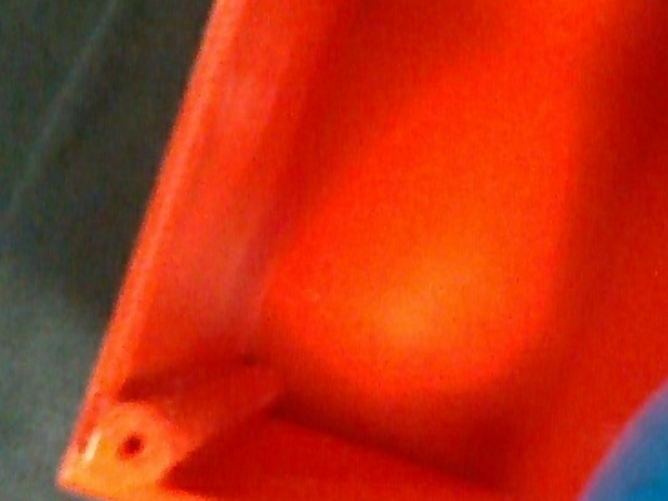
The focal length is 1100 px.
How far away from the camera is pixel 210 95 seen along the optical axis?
12.6 cm

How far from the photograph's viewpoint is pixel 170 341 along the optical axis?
5.65 inches

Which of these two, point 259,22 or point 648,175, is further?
point 648,175

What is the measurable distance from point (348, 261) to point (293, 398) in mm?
27

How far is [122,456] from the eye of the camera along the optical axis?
12.2 cm

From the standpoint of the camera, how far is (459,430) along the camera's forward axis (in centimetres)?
20.0

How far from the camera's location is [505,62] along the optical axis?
20.2 centimetres

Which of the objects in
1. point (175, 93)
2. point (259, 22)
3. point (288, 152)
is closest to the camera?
point (259, 22)

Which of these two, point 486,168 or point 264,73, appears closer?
point 264,73

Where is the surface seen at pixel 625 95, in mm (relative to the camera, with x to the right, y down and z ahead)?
(53, -28, 199)

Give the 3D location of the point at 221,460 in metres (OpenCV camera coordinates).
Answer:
(-0.015, 0.028, 0.150)

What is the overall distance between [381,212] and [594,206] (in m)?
0.039

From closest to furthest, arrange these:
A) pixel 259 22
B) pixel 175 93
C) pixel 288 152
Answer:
pixel 259 22 < pixel 288 152 < pixel 175 93

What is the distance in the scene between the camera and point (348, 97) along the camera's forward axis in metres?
0.204

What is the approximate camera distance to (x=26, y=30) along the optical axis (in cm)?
21.4

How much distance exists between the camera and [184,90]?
21.1cm

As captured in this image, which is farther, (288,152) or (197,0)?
(197,0)

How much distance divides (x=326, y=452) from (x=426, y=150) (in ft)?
0.192

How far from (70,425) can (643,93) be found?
0.122 m

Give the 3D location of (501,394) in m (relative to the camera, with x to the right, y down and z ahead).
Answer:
(0.030, 0.026, 0.199)

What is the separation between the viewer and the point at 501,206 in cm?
20.1

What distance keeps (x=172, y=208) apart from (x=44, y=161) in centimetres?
9.4

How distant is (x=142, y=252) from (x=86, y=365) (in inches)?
3.56
